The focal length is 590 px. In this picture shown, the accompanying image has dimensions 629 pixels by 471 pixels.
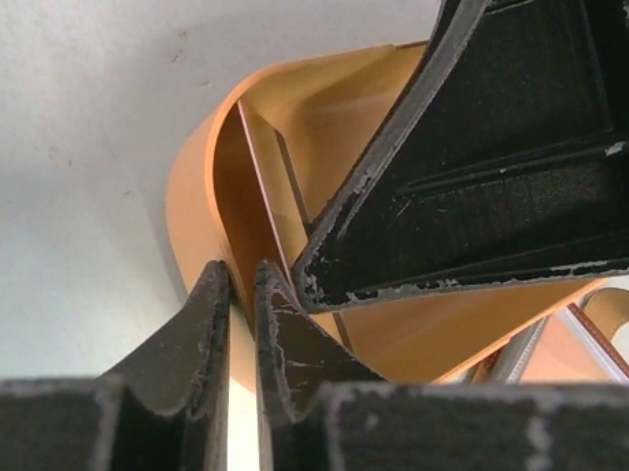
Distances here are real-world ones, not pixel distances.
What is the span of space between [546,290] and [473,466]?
17.6cm

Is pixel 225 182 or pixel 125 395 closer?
pixel 125 395

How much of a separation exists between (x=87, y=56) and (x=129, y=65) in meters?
0.01

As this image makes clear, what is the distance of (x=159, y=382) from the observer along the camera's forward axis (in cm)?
7.6

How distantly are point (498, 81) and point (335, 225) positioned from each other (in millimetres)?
46

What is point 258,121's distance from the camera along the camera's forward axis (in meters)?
0.19

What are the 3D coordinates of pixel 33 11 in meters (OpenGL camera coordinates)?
(-0.087, 0.069, -0.170)

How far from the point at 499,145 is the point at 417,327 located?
0.10 meters

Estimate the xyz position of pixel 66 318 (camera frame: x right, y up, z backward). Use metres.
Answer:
(-0.071, -0.024, -0.162)

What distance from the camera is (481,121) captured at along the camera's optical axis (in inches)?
4.98

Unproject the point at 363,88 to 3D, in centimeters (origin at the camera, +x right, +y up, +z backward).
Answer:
(1.7, 5.3, -21.1)

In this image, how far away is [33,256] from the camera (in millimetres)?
160

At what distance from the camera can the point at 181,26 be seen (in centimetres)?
19.8

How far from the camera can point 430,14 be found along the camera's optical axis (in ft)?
0.88

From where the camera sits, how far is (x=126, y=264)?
0.572 feet

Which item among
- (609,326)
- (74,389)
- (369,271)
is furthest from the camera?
(609,326)

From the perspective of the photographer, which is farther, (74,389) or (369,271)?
(369,271)

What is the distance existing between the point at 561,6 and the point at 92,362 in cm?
14.6

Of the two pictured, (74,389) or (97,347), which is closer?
(74,389)

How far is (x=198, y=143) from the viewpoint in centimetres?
15.3

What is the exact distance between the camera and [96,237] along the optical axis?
171mm

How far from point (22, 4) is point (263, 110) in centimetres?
8.2

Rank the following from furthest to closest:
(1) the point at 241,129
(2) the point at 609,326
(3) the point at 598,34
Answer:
(2) the point at 609,326 > (1) the point at 241,129 > (3) the point at 598,34
